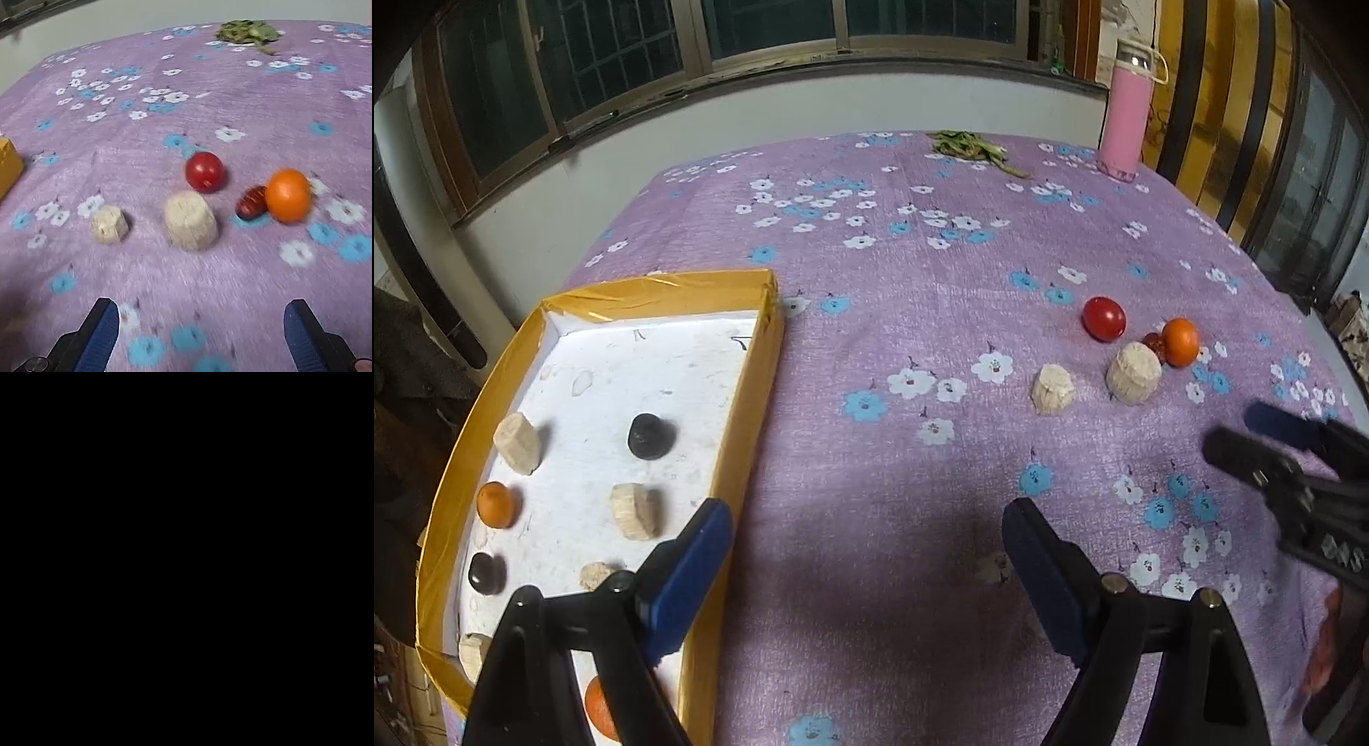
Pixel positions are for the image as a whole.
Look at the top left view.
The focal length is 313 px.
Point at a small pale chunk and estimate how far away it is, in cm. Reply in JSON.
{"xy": [110, 225], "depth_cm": 21.1}
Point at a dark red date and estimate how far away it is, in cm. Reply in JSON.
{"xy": [253, 201], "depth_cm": 20.5}
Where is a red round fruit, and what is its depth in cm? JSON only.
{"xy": [204, 171], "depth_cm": 22.0}
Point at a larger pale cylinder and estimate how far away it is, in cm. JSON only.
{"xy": [192, 220], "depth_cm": 18.6}
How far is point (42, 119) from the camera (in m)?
0.396
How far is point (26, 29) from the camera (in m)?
1.147
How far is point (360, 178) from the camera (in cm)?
22.0
